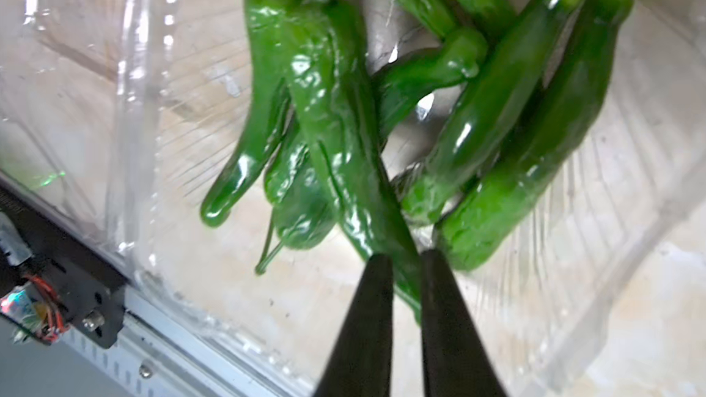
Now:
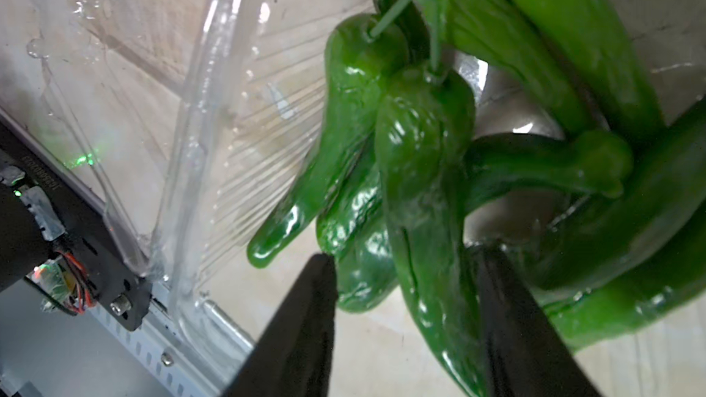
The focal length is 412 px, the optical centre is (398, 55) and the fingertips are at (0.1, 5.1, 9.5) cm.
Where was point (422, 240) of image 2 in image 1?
[338, 150]
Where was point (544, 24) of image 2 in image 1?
out of view
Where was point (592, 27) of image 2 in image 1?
out of view
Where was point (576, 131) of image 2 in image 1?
[446, 34]
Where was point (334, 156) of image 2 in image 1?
[266, 103]
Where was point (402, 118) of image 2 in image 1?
[299, 34]
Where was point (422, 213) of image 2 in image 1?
[331, 121]
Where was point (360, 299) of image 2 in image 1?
[302, 231]
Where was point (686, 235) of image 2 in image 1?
[544, 108]
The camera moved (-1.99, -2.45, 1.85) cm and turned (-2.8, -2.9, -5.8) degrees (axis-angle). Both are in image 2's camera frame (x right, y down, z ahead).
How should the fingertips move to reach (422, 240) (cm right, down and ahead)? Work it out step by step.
In image 1: (338, 150)
Lens distortion: small
Corrected for the turn = (338, 150) rotated by (2.8, 2.9, 5.8) degrees = (351, 123)
Parallax in y = 123 - 240 = -117 px
Pixels from centre = 123 - 55 = 68 px
Depth = (focal length · move down - pixels from centre · move ahead) / parallax = (412 · (-2.45) - 68 · 1.85) / (-117) = (-1009.4 - 125.8) / (-117) = -1135.2 / (-117) = 9.7 cm
Right of the camera ≈ 0.6 cm
Down from the camera ≈ 4.1 cm
Offset = (right, down, depth) - fingertips = (0.6, 4.1, 9.7) - (0.1, 5.1, 9.5) = (0.5, -1.0, 0.2) cm
Is that point where the fingertips would close? maybe
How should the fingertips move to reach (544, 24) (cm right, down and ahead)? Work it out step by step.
In image 1: out of view, so can't triangulate
Estimated depth ≈ 8.5 cm
Right of the camera = (x - centre x) · depth / focal length = (544 - 398) · 8.5 / 412 = 3.0 cm
Down from the camera = (y - centre y) · depth / focal length = (24 - 55) · 8.5 / 412 = -0.6 cm
Offset = (right, down, depth) - fingertips = (3.0, -0.6, 8.5) - (0.1, 5.1, 9.5) = (2.9, -5.7, -1.0) cm
Is that point where the fingertips would close? no
